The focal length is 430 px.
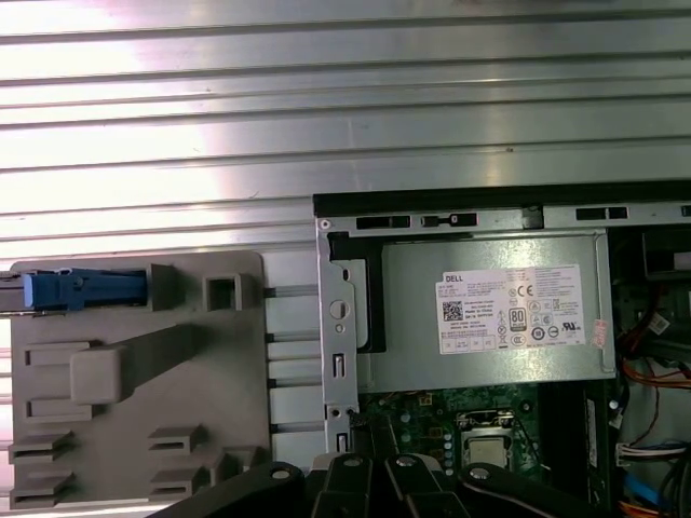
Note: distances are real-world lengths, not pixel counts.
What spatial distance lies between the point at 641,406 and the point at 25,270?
0.54 meters

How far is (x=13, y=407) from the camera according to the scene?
0.36 metres

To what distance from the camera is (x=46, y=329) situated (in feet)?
1.19

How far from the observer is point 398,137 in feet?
1.26

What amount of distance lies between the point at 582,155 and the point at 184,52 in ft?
1.23

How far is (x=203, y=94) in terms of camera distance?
38.2 cm

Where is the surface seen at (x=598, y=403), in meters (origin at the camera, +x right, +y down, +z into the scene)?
(0.198, 0.109, 0.331)

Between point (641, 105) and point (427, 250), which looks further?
point (641, 105)

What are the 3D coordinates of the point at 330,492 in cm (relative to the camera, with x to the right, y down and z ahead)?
(-0.3, 4.9, 9.2)

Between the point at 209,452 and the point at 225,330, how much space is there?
10.5 cm

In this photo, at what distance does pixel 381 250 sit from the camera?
0.21 metres

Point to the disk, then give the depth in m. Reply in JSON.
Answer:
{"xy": [81, 289], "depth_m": 0.249}

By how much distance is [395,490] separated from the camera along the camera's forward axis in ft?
0.32

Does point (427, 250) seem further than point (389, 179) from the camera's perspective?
No

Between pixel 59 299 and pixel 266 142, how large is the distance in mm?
217

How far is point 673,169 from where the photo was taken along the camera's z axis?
389 mm

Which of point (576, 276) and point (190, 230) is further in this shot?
point (190, 230)

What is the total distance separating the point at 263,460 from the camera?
14.33 inches
